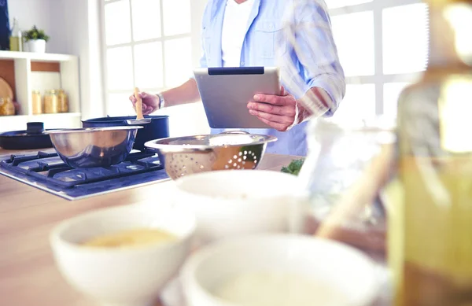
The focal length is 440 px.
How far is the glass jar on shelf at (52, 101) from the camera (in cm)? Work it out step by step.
Endpoints: (51, 89), (51, 113)
Actual span ≈ 19.0 cm
Span in the image = 113 − 89 = 24 px
Depth = focal length × actual span / span in the image = 440 × 19.0 / 24 = 348.3 cm
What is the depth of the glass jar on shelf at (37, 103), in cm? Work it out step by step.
Endpoints: (36, 90), (37, 114)
Actual span ≈ 18.9 cm
Span in the image = √((37 − 36)² + (114 − 90)²) = 24 px
Depth = focal length × actual span / span in the image = 440 × 18.9 / 24 = 346.5 cm
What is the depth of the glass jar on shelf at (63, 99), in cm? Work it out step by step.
Endpoints: (61, 89), (63, 112)
Actual span ≈ 19.7 cm
Span in the image = √((63 − 61)² + (112 − 89)²) = 23 px
Depth = focal length × actual span / span in the image = 440 × 19.7 / 23 = 376.9 cm
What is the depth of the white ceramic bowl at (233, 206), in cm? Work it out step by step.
Endpoints: (180, 199), (301, 185)
Actual span ≈ 11.3 cm
Span in the image = √((301 − 180)² + (199 − 185)²) = 122 px
Depth = focal length × actual span / span in the image = 440 × 11.3 / 122 = 40.8 cm
